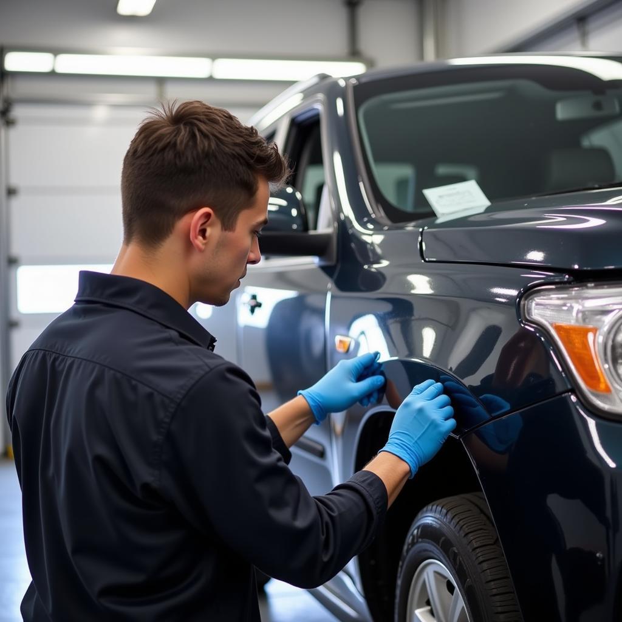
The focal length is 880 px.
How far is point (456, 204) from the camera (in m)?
2.184
